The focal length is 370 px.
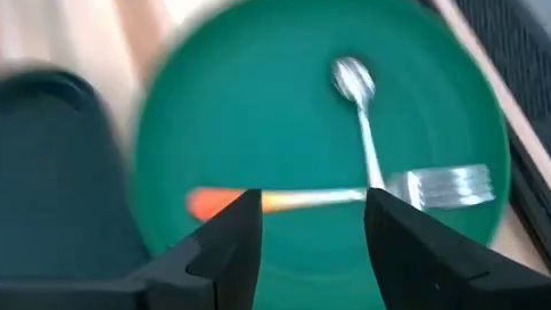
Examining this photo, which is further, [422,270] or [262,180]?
[262,180]

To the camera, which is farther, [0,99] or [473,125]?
[0,99]

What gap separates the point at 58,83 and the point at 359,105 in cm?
23.9

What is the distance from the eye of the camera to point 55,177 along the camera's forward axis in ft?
0.921

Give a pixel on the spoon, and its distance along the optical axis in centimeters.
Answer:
(353, 79), 28.8 centimeters

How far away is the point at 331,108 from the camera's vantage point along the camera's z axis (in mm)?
285

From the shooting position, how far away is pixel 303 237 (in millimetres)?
260

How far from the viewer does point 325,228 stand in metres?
0.261

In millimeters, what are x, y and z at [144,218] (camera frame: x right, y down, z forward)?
(-87, 41, 246)

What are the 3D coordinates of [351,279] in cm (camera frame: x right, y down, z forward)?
(5.0, 8.2, 24.7)

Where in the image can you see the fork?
(446,182)

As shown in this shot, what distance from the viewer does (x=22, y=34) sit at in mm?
316

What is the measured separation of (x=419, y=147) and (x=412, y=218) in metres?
0.200

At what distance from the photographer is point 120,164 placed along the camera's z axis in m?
0.278

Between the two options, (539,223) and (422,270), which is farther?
(539,223)

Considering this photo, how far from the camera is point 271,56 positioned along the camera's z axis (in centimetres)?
29.9

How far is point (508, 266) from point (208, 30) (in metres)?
0.261

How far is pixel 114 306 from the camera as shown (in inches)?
1.39

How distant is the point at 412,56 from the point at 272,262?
0.606 feet
